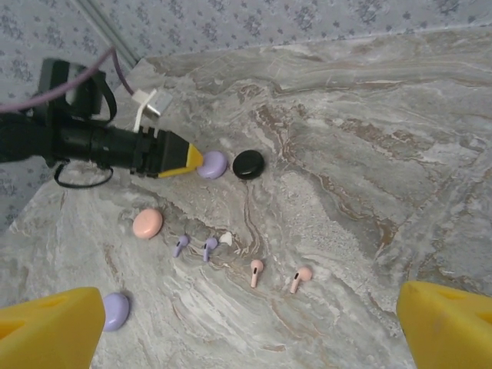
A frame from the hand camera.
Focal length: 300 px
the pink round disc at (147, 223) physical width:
5cm
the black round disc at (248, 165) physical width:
5cm
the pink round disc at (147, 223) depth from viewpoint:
46cm
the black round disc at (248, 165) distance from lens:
44cm
